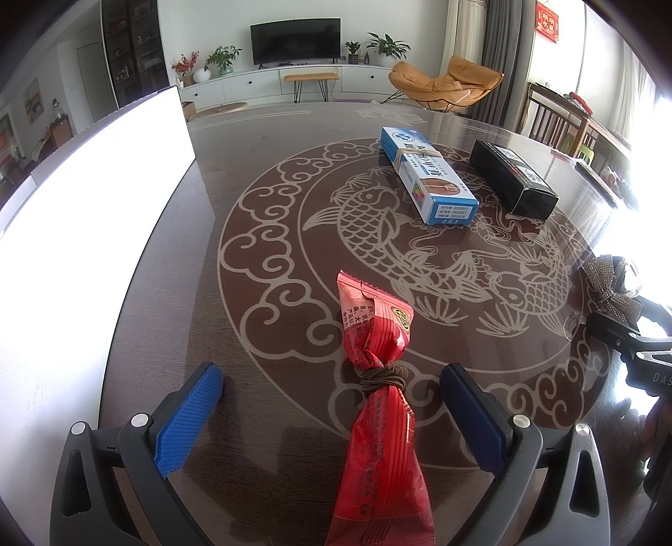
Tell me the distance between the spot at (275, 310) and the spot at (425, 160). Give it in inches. 6.9 in
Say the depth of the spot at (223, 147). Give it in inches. 10.6 in
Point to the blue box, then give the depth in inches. (426, 179), 6.8 in
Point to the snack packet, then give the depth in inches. (380, 403), 3.3 in
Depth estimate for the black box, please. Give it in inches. 7.0 in
